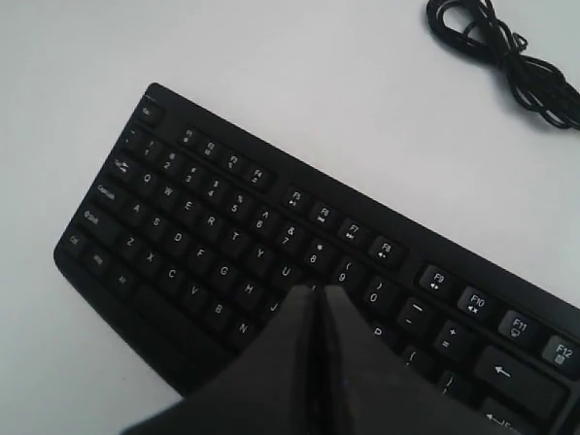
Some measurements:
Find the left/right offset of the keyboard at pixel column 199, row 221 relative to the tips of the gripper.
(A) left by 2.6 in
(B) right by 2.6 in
A
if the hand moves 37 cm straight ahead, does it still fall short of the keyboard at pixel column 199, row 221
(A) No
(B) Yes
A
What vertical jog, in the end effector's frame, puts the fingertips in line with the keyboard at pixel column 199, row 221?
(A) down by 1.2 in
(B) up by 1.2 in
A
